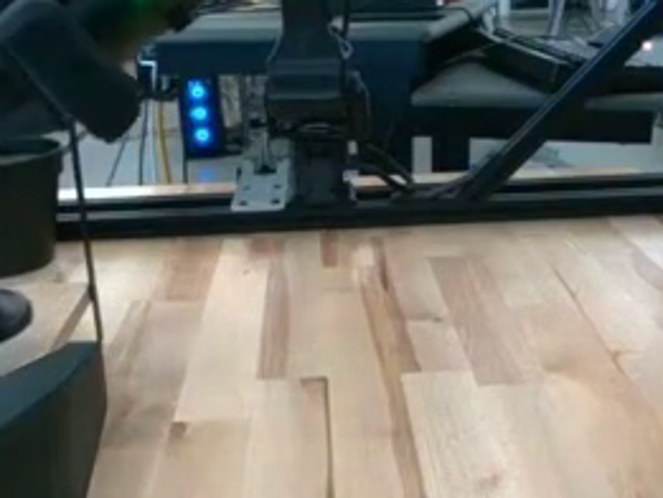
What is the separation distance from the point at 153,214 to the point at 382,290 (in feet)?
0.766

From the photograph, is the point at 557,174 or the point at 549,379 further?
the point at 557,174

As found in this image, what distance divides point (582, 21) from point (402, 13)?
266.3cm

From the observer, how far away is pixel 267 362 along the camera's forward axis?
1.602 feet

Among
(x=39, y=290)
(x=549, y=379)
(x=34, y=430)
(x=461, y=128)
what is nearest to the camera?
(x=34, y=430)

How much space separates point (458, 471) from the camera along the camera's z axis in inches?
15.14

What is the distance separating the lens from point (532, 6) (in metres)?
3.677

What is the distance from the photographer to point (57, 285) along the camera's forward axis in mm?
569

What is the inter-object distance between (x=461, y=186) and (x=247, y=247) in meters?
0.193

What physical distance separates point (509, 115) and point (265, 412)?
54.2cm

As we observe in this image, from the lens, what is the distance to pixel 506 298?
0.554 m

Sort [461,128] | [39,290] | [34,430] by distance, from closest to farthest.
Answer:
[34,430], [39,290], [461,128]

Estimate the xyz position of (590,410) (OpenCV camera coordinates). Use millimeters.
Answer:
(134, 83, 426)

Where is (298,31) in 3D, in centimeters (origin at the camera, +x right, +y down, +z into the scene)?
(-2.7, -18.0, 67.8)

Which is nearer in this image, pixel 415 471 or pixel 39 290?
pixel 415 471

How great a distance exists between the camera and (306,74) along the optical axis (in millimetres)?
685

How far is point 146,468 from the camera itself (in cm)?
39.6

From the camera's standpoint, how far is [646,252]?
621mm

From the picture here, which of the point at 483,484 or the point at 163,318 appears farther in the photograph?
the point at 163,318

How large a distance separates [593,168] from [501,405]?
1.288ft

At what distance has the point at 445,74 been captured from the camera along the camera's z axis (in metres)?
0.982

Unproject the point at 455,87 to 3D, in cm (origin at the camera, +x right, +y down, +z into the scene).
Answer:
(14.1, -18.4, 93.5)

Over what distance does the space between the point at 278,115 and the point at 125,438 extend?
351 millimetres
